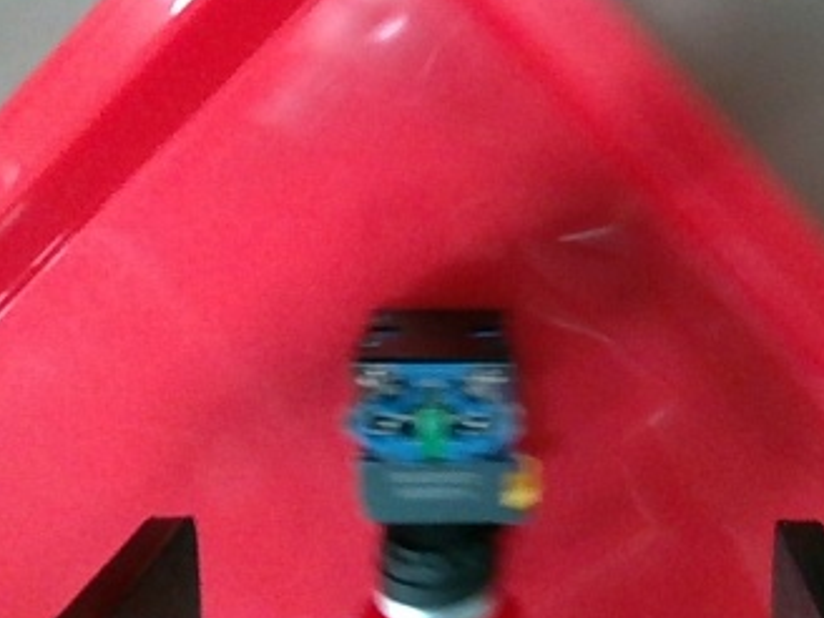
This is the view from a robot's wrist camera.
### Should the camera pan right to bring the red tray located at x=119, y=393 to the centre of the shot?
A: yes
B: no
B

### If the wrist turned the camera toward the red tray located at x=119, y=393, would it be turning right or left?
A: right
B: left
B

